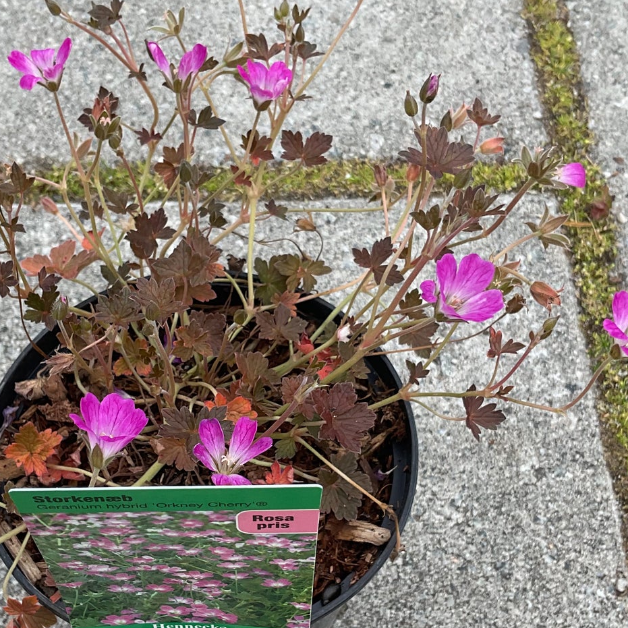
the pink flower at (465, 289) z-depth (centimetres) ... 49.6
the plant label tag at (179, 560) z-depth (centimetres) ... 49.0
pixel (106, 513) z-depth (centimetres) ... 46.6
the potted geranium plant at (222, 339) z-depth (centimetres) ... 55.4
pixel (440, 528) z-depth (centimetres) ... 71.8
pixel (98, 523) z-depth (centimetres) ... 47.0
